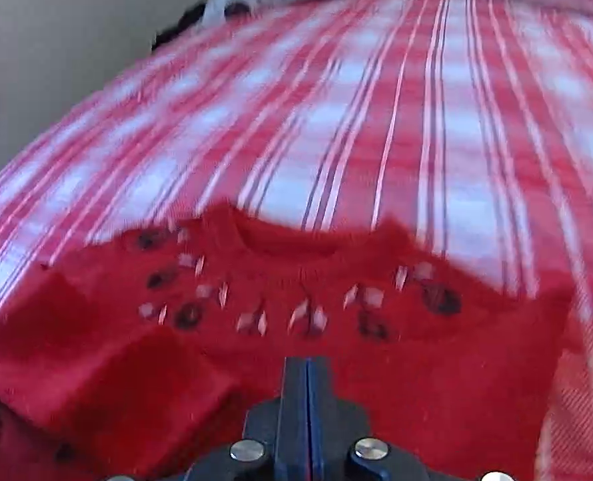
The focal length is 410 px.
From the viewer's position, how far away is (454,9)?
0.80 metres

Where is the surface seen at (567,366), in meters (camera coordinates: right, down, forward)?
(0.167, 0.076, 0.203)

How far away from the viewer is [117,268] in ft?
1.12

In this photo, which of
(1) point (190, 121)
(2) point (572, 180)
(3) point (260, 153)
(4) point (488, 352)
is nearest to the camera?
(4) point (488, 352)

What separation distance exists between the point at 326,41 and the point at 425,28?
20.4cm

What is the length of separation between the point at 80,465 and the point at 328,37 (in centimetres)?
79.3

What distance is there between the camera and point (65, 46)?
4.774 ft

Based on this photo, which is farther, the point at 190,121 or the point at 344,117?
the point at 190,121

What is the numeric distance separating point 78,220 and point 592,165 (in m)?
0.57

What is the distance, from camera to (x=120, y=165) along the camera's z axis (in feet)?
1.67

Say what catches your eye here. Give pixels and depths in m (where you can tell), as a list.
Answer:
- small red sweater (332, 350)
- red-and-white plaid bed (429, 123): 0.434 m

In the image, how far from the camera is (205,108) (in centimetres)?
59.9

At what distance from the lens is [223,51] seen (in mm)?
832

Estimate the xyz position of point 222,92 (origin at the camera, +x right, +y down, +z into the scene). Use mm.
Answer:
(-122, -246, 639)

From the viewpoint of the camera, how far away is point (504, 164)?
1.166ft

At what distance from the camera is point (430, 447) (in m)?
0.18

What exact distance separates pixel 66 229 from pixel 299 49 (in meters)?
0.54

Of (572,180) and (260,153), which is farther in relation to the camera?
(260,153)
